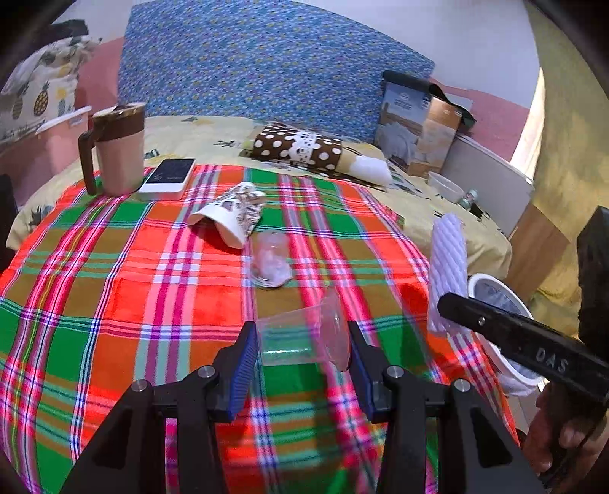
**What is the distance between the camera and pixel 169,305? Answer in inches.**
Depth: 6.6 inches.

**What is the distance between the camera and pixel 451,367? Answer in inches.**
Depth: 7.4 inches.

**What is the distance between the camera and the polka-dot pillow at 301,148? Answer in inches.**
Depth: 26.4 inches.

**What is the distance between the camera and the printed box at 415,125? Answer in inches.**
Depth: 38.2 inches.

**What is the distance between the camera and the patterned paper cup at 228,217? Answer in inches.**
Depth: 8.6 inches.

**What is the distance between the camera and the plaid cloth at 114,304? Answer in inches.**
Depth: 5.9 inches.

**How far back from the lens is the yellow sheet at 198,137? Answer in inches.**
Looks like 30.4 inches.

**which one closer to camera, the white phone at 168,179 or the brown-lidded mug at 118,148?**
Going with the brown-lidded mug.

